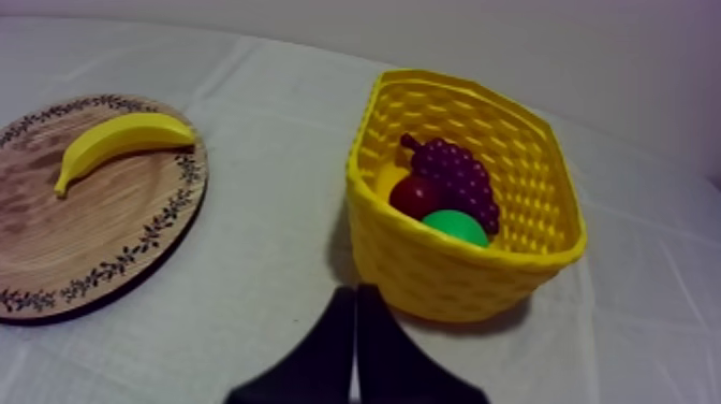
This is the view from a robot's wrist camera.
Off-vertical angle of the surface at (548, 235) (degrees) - 10 degrees
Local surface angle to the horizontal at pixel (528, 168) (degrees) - 73 degrees
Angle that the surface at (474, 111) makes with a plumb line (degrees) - 9 degrees
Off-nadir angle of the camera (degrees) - 47 degrees
